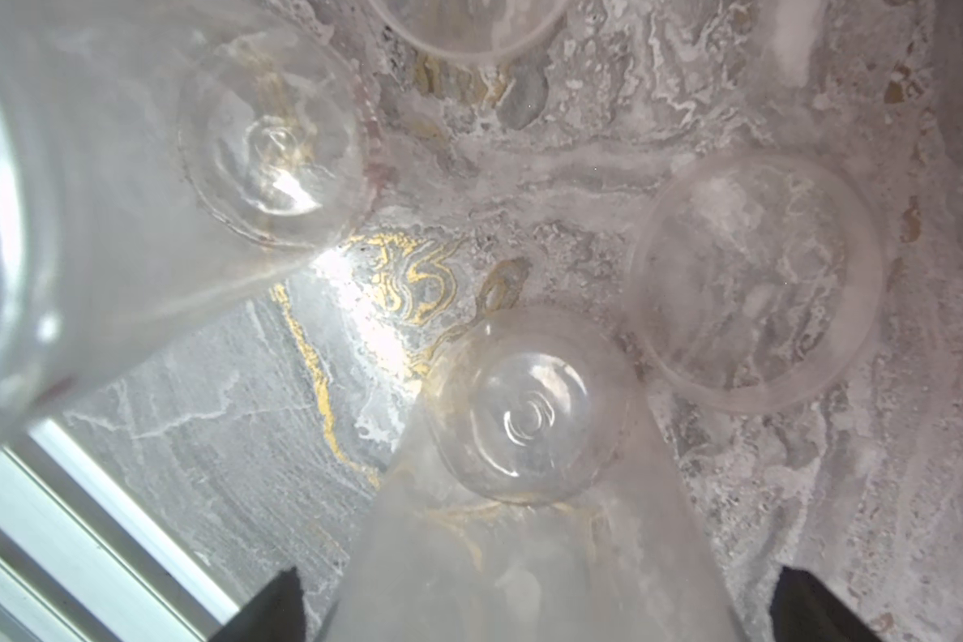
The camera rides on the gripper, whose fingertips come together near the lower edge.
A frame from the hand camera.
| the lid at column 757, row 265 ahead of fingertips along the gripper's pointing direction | 3 inches |
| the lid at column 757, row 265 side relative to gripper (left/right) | right |
